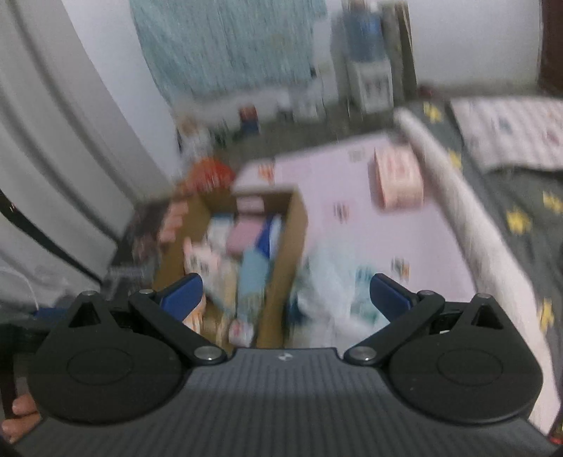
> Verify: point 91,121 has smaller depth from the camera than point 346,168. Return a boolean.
false
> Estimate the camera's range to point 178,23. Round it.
139 cm
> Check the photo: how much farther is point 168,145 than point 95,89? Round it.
65 cm
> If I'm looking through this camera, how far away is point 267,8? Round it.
135 cm
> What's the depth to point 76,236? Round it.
122 cm
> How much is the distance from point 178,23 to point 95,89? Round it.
78 cm
